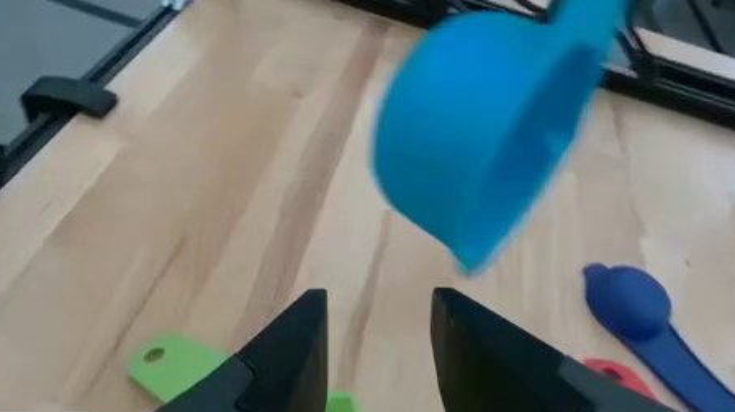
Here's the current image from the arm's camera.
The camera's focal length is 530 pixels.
<question>To lose sight of the light blue cup as quickly as possible by panning, which way should the camera go, left or right?</question>
<answer>Left.</answer>
<question>Suppose the image is mirrored across its horizontal midline. Is the light blue cup then left or right of centre?</question>
<answer>Right.</answer>
